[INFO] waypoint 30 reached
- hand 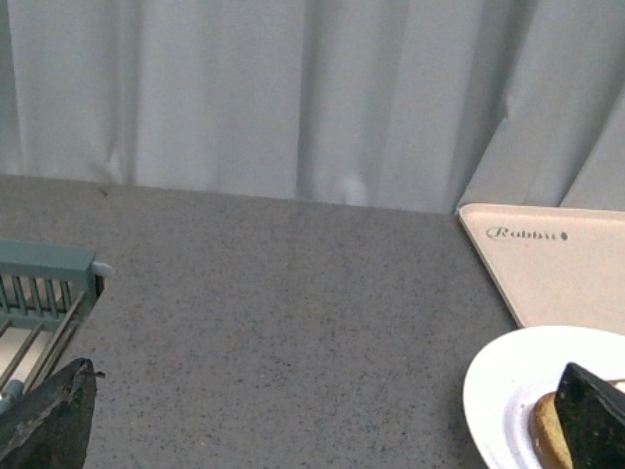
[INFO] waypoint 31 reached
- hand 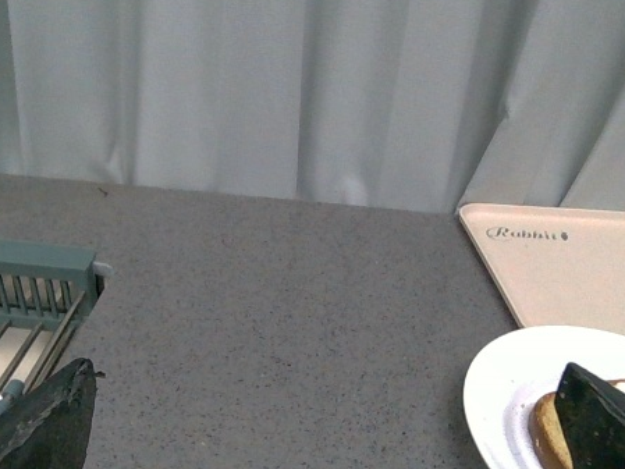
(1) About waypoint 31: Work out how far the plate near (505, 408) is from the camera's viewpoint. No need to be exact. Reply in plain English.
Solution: Measured from the camera, the plate near (505, 408) is 405 mm away.
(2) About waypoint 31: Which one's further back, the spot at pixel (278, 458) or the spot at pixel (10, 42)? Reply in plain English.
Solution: Between the spot at pixel (278, 458) and the spot at pixel (10, 42), the one lying at greater depth is the spot at pixel (10, 42).
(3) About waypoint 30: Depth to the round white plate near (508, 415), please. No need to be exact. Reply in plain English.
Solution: The round white plate near (508, 415) appears at a camera distance of 402 mm.
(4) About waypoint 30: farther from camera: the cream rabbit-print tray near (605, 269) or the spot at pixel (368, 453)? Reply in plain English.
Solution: Of the cream rabbit-print tray near (605, 269) and the spot at pixel (368, 453), the camera is farther from the cream rabbit-print tray near (605, 269).
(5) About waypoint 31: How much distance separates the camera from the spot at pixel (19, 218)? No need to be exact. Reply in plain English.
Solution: The spot at pixel (19, 218) is at a depth of 616 mm.
